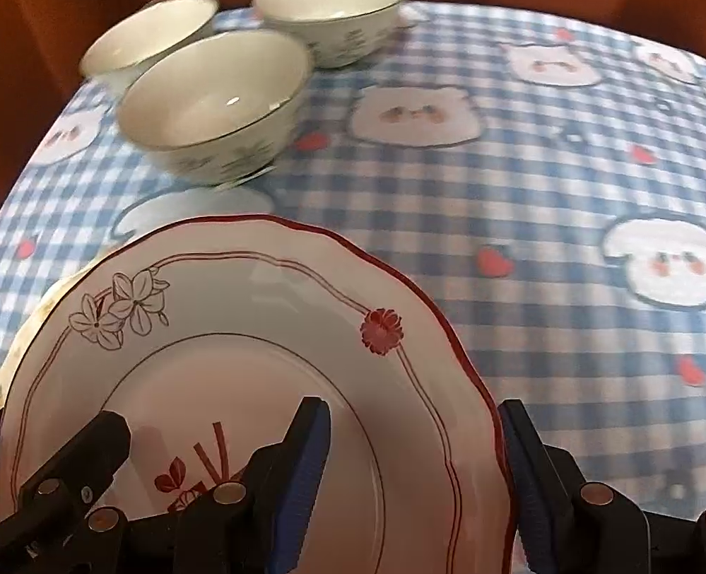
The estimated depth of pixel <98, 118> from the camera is 0.350 metres.
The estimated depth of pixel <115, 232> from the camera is 0.275 metres.
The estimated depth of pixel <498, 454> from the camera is 0.091 metres.
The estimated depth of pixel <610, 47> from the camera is 0.370 metres.
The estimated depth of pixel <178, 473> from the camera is 0.128 metres.
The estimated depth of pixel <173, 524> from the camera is 0.071 metres.
